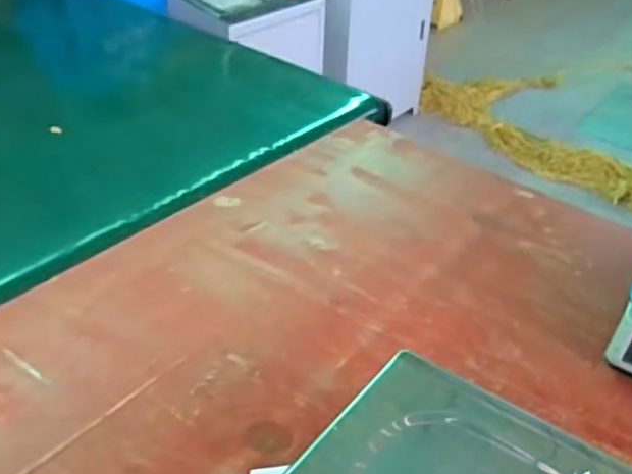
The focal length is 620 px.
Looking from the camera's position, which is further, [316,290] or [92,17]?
[92,17]

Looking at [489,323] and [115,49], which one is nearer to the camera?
[489,323]

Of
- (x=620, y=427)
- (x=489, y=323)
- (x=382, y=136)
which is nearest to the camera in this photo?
(x=620, y=427)

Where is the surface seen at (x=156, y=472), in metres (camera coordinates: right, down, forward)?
(-0.146, 0.222, 0.593)

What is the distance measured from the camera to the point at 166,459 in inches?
23.84

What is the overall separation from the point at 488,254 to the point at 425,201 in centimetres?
16.5

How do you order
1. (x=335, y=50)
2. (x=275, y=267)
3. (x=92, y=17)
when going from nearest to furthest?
(x=275, y=267), (x=92, y=17), (x=335, y=50)

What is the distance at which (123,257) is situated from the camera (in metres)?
0.855

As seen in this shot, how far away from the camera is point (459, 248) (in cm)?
89.0

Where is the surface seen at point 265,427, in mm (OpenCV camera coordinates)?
(-50, 197, 639)

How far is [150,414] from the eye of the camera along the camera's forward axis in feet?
2.124

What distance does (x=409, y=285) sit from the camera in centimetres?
81.9

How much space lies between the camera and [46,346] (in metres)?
0.731

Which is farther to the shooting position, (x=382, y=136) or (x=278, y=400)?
(x=382, y=136)

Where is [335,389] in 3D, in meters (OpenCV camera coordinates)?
(0.024, 0.170, 0.680)

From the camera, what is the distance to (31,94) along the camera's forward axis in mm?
1860

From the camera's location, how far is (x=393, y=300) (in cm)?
79.9

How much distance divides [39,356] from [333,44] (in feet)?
6.042

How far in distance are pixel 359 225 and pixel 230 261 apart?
202mm

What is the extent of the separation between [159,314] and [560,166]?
7.675ft

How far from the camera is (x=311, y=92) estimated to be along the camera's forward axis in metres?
1.349

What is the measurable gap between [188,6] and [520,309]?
1.650 metres

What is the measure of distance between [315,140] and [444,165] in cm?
23.8
